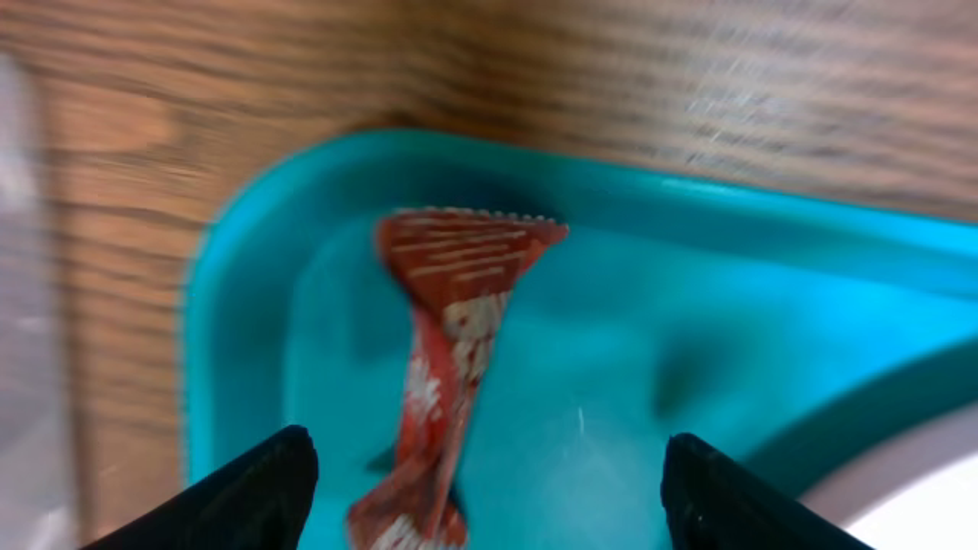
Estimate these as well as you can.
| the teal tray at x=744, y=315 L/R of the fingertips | right |
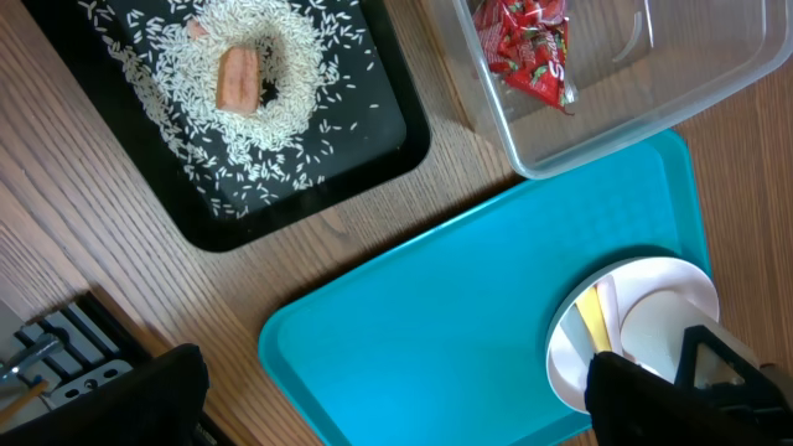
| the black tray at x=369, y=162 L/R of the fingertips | left |
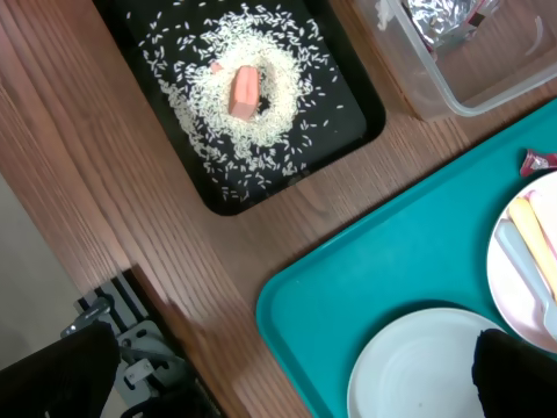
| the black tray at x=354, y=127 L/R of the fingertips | right |
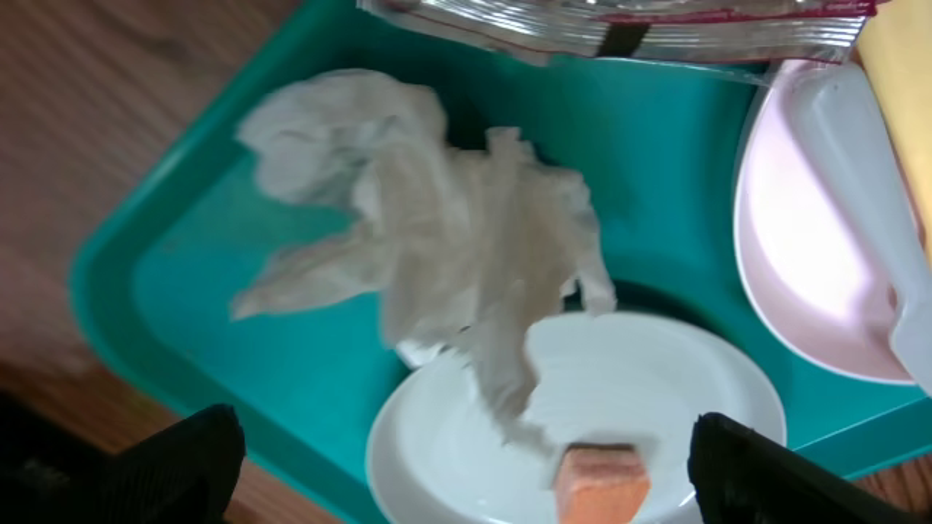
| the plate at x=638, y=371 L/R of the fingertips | right |
